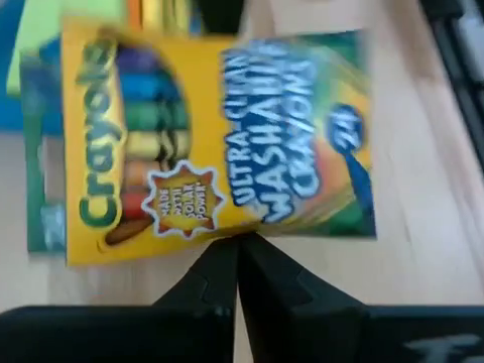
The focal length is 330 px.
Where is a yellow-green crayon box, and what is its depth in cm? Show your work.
Location: (217, 135)
Edge pixels: (66, 141), (368, 134)
Span in the image = sqrt((368 - 66)^2 + (141 - 134)^2) = 302 px
True span: about 7.9 cm
Depth = focal length * true span / span in the image = 330 * 7.9 / 302 = 8.6 cm
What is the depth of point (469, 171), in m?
0.178
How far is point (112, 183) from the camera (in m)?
0.081
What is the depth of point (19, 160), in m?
0.164
